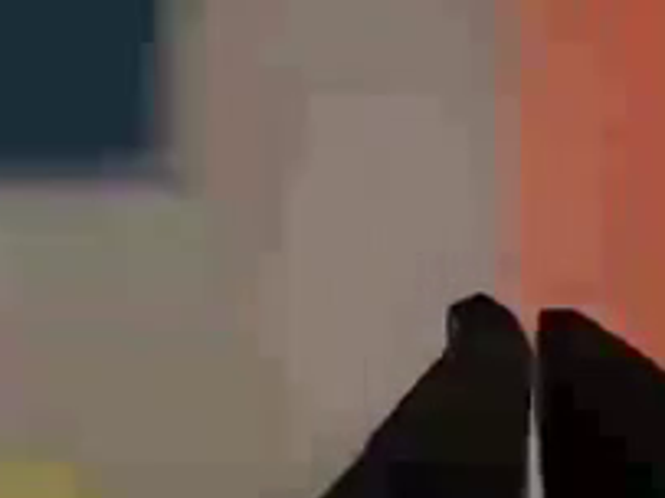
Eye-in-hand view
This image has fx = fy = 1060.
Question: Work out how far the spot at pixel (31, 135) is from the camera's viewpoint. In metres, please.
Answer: 0.191 metres.

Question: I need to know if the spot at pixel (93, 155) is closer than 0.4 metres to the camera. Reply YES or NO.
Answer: YES.

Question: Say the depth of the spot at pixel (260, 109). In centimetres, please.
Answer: 18.9 centimetres.

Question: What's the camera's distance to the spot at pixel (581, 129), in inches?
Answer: 7.2 inches.

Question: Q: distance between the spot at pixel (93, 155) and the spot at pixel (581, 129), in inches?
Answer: 3.4 inches.

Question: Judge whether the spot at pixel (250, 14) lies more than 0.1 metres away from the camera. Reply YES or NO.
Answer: YES.

